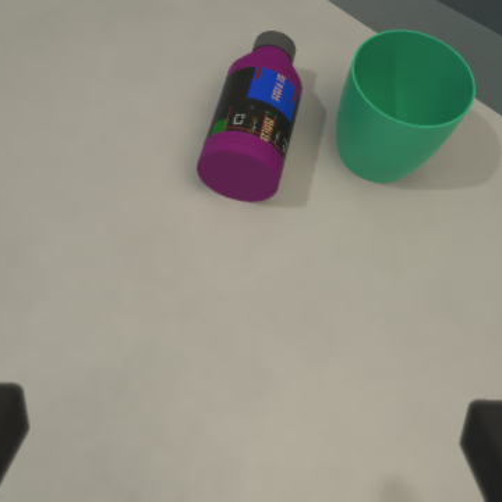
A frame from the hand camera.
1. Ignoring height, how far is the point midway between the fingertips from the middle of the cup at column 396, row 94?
around 24.6 cm
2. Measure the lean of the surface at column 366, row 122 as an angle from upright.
around 1°
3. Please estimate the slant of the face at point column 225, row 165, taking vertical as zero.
around 0°
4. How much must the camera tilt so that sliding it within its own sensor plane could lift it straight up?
around 64°
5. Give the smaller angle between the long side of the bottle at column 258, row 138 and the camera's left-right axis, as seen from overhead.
around 77°
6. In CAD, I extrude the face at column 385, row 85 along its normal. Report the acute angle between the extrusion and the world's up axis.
around 81°
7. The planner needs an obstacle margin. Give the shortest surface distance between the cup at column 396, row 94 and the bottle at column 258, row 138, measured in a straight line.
around 2.6 cm
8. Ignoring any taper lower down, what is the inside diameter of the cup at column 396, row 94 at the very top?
around 7.3 cm
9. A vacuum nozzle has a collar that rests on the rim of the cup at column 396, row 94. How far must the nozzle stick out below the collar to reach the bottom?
around 6.9 cm
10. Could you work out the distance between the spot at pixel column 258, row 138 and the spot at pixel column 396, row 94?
around 12.4 cm
